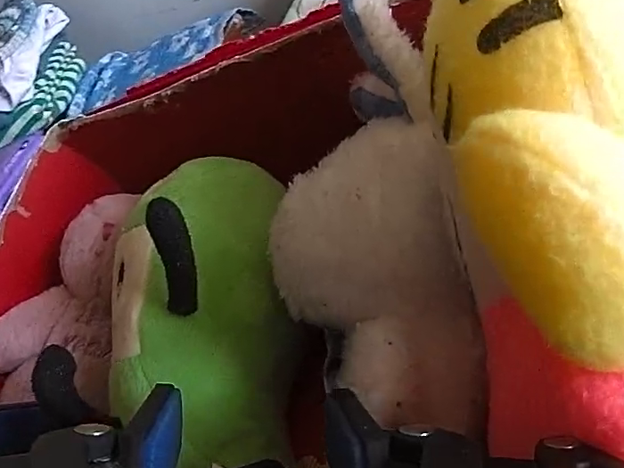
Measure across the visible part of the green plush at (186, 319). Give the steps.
True size ≈ 5.8 cm
Endpoints: (112, 317), (294, 323)
Size in the image = √((294 - 112)² + (323 - 317)²) = 182 px
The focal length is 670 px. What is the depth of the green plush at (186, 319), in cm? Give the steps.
Depth = focal length × true size / size in the image = 670 × 5.8 / 182 = 21.4 cm
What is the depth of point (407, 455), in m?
0.097
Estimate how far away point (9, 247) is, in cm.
29.2
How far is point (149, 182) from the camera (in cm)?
33.2
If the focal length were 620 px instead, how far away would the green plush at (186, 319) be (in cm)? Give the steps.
Depth = focal length × true size / size in the image = 620 × 5.8 / 182 = 19.8 cm
